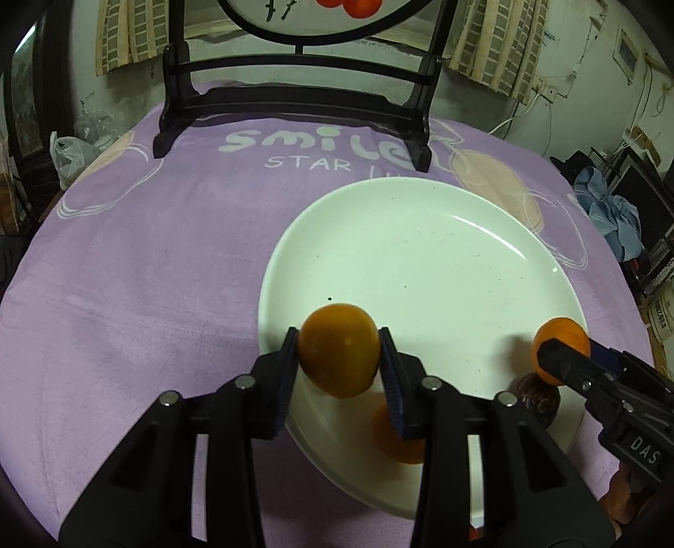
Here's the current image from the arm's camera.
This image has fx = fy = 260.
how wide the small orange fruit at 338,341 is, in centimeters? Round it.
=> 3
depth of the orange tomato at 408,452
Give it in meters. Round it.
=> 0.09
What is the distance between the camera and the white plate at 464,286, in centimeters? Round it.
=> 19
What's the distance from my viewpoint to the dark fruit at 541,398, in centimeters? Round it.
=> 11
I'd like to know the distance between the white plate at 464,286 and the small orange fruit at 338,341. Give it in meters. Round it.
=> 0.14
